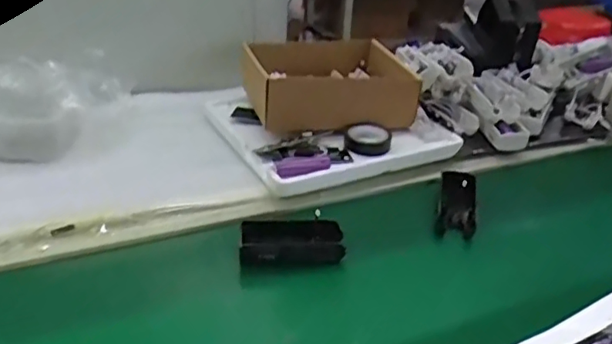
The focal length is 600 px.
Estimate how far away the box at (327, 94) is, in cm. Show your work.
Edges: (242, 85), (421, 79)
True size ~ 24.8 cm
Apparent size = sqrt((421 - 242)**2 + (85 - 79)**2) = 179 px
Depth = focal length * true size / apparent size = 600 * 24.8 / 179 = 83.1 cm
